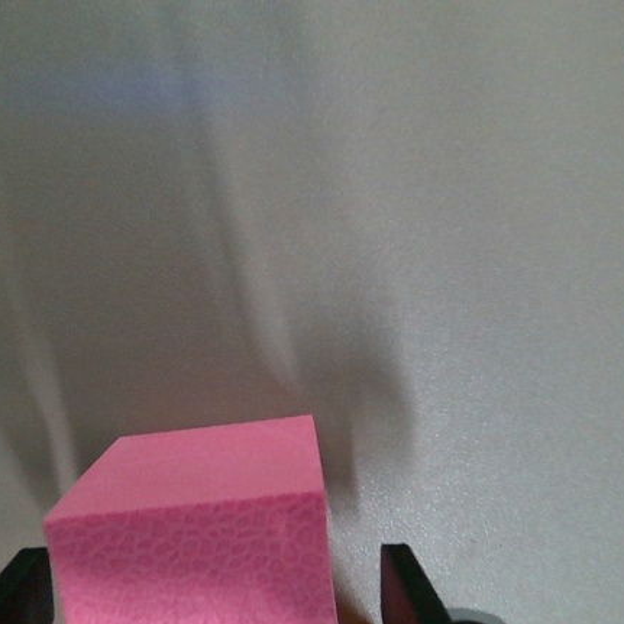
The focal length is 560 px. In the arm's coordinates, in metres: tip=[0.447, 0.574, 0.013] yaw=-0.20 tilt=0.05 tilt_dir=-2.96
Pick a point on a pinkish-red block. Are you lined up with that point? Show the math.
Pinkish-red block: at (187, 542)
Where the gripper would land: (217, 553)
Gap right in the image ≈ -0.001 m
Gap up in the image ≈ 0.025 m
Image right, in the arm's axes = (cos(yaw), sin(yaw)) = (cos(-0.20), sin(-0.20)) = (0.980, -0.199)
Image up, in the arm's axes = (-sin(yaw), cos(yaw)) = (0.199, 0.980)
Move = gap right × image right + gap up × image up = -0.001 × (0.980, -0.199) + 0.025 × (0.199, 0.980) = (0.004, 0.025) m
Target = tip + move = (0.447, 0.574) + (0.004, 0.025) = (0.451, 0.599) m
Length of the move = √(0.004² + 0.025²) = 0.025 m
Lined up (within 0.02 m)? 0.025 ≥ 0.02, so no
